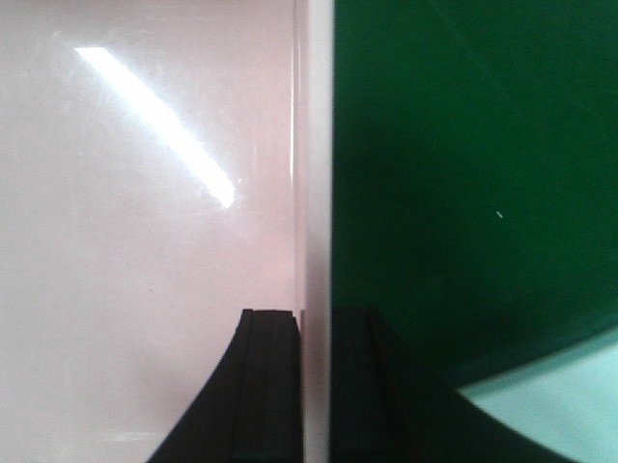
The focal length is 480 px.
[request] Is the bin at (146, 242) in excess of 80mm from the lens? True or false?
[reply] True.
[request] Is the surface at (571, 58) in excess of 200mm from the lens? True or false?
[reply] True.
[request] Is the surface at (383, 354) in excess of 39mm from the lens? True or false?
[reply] True.
